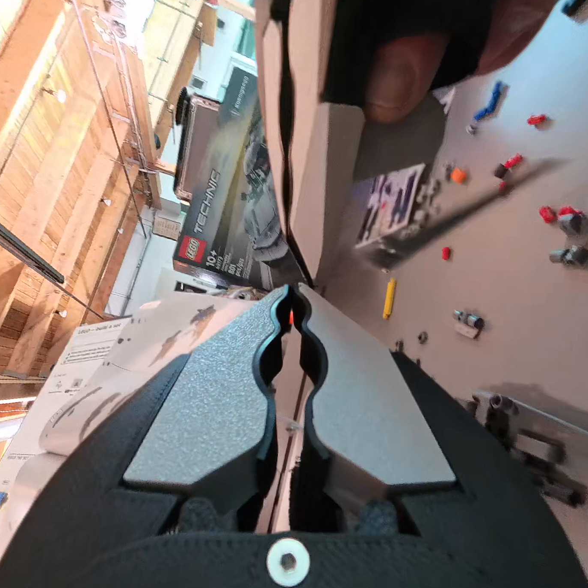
Relative to the point at column 394, row 355, the point at column 22, row 167 is further back by 4.047 m.
The 3D distance between the point at column 394, row 355 and the point at column 139, row 483 comes to 0.068 m.
Out of the point at column 399, row 179 and the point at column 566, row 146, closest to the camera is the point at column 566, row 146.
The distance between the lens and the point at column 139, row 483 is 0.060 m.
